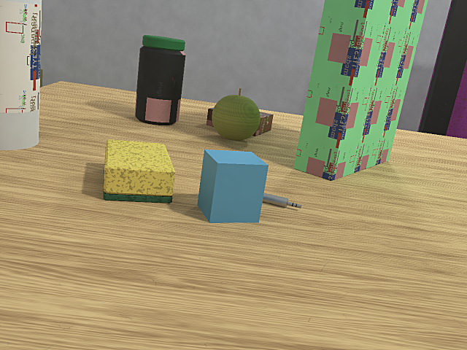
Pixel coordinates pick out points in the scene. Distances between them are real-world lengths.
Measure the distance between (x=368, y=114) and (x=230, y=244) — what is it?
12.49 inches

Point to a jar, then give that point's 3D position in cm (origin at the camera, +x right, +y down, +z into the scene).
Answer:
(160, 80), at (-10.7, -13.7, 69.9)

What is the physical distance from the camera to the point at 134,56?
3.776m

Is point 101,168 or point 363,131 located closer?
point 101,168

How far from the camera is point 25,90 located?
19.78 inches

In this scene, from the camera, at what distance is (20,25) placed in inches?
18.80

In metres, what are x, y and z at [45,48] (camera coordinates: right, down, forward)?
(-1.523, -1.026, 3.899)

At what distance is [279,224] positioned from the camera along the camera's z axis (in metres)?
0.418

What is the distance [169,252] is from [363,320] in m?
0.137

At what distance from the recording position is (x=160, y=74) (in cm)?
69.7

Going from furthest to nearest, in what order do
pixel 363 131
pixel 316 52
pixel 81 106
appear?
1. pixel 81 106
2. pixel 363 131
3. pixel 316 52

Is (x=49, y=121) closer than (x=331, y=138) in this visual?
No

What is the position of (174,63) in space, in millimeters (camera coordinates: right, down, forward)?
(-85, -163, 699)

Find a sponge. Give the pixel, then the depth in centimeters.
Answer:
(138, 172), 41.1 centimeters

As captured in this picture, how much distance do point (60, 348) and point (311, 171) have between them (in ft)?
1.325

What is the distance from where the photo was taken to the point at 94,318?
256 mm

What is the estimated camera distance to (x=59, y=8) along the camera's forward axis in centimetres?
378.8

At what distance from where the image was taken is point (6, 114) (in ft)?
1.628

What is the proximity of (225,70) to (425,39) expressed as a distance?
144.1 centimetres
